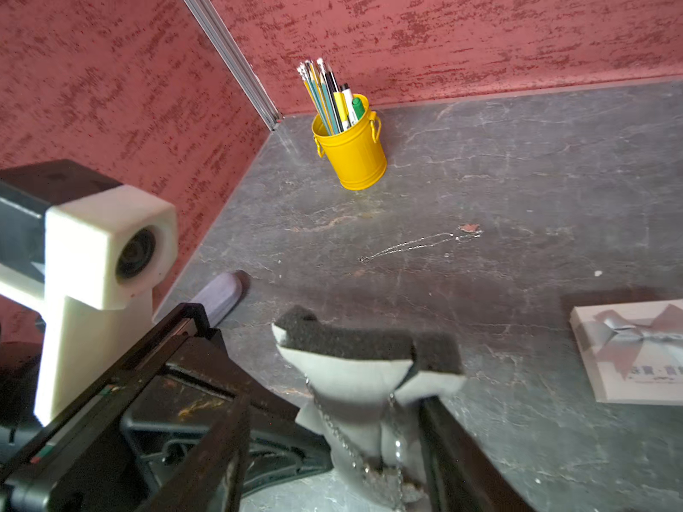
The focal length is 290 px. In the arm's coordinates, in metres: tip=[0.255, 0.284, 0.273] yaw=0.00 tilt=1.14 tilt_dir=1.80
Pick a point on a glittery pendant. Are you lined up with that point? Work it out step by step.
Glittery pendant: at (384, 481)
Spot straight below the gripper: (449, 454)
Gap right in the picture ≈ 0.009 m (measured in the arm's xy plane; from this camera angle, the point appears left of the landing spot)
Gap up in the picture ≈ -0.017 m
Picture right, in the arm's axes = (cos(yaw), sin(yaw)) = (cos(0.00), sin(0.00)) = (1.000, 0.000)
Picture up, in the arm's axes = (-sin(yaw), cos(yaw)) = (0.000, 1.000)
Move = gap right × picture right + gap up × picture up = 0.009 × (1.000, 0.000) + (-0.017) × (0.000, 1.000) = (0.009, -0.017) m
Goal = tip + move = (0.255, 0.284) + (0.009, -0.017) = (0.264, 0.267) m
Distance to move = √(0.009² + (-0.017)²) = 0.019 m
Lined up (within 0.02 m)? 0.019 < 0.02, so yes
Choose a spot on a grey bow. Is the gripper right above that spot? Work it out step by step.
Grey bow: at (649, 331)
Spot straight below the gripper: (449, 454)
Gap right in the picture ≈ 0.179 m
Gap up in the picture ≈ 0.074 m
Picture right, in the arm's axes = (cos(yaw), sin(yaw)) = (cos(0.00), sin(0.00)) = (1.000, 0.000)
Picture up, in the arm's axes = (-sin(yaw), cos(yaw)) = (0.000, 1.000)
Move = gap right × picture right + gap up × picture up = 0.179 × (1.000, 0.000) + 0.074 × (0.000, 1.000) = (0.179, 0.074) m
Goal = tip + move = (0.255, 0.284) + (0.179, 0.074) = (0.434, 0.358) m
Distance to move = √(0.179² + 0.074²) = 0.194 m
Lined up (within 0.02 m)? 0.194 ≥ 0.02, so no
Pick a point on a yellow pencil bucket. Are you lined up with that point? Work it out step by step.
Yellow pencil bucket: at (353, 146)
Spot straight below the gripper: (449, 454)
Gap right in the picture ≈ -0.044 m
Gap up in the picture ≈ 0.368 m
Picture right, in the arm's axes = (cos(yaw), sin(yaw)) = (cos(0.00), sin(0.00)) = (1.000, 0.000)
Picture up, in the arm's axes = (-sin(yaw), cos(yaw)) = (0.000, 1.000)
Move = gap right × picture right + gap up × picture up = -0.044 × (1.000, 0.000) + 0.368 × (0.000, 1.000) = (-0.044, 0.368) m
Goal = tip + move = (0.255, 0.284) + (-0.044, 0.368) = (0.211, 0.652) m
Distance to move = √((-0.044)² + 0.368²) = 0.371 m
Lined up (within 0.02 m)? 0.371 ≥ 0.02, so no
